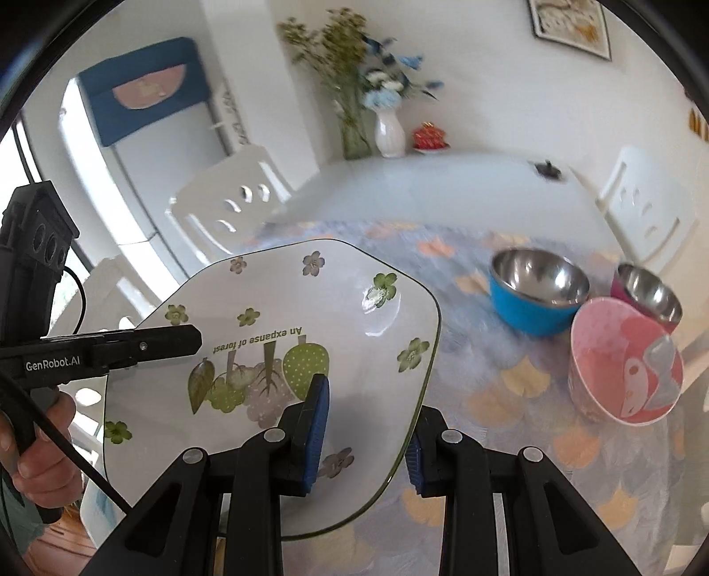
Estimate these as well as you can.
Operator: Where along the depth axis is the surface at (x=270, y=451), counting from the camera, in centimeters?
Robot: That's 6.6 cm.
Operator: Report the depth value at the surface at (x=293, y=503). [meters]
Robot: Close to 0.081 m.
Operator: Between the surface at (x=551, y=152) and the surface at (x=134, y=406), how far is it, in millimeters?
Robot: Estimated: 1052 mm.
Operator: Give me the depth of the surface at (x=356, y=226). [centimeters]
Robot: Estimated at 47.8 cm.
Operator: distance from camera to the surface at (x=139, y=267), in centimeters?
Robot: Estimated at 83.3 cm.
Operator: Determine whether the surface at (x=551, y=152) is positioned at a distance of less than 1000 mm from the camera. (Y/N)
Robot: Y
